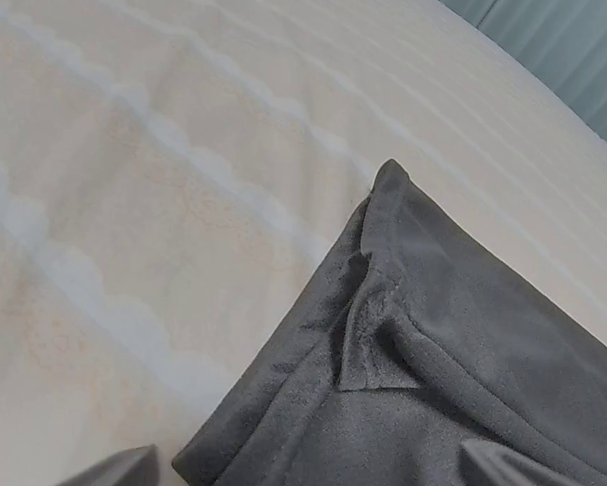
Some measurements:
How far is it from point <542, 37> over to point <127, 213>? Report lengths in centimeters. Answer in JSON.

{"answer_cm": 156.2}

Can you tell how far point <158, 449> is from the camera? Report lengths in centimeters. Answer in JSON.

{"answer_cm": 8.7}

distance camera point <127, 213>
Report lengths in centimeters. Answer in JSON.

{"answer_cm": 12.9}

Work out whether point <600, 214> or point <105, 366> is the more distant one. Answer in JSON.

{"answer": "point <600, 214>"}

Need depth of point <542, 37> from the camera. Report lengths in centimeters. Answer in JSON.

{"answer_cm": 110.5}

